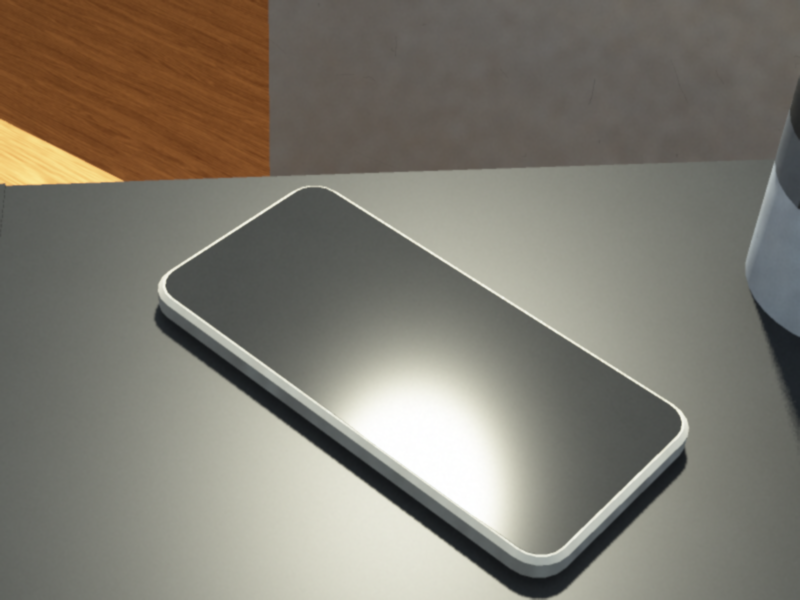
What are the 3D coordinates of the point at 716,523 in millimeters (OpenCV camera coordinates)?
(81, 57, 384)

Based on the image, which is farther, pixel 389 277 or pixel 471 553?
pixel 389 277

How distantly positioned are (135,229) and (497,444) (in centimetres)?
13.6

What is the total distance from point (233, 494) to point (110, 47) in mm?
2077

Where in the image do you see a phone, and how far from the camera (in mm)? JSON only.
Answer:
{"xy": [428, 376], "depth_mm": 404}

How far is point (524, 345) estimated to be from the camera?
0.41 meters

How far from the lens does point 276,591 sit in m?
0.36

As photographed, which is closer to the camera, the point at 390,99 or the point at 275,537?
the point at 275,537

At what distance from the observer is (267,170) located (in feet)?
7.12

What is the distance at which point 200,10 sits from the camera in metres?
2.46

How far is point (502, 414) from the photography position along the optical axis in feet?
1.30

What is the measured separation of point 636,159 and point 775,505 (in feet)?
2.67

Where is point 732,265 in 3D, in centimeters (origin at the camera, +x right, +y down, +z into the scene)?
(10.1, -1.0, 45.5)

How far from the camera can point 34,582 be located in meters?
0.36

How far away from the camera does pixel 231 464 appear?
389 mm

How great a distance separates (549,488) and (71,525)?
0.391ft

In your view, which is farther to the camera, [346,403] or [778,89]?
[778,89]

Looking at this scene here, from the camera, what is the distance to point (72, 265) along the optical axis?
0.44m
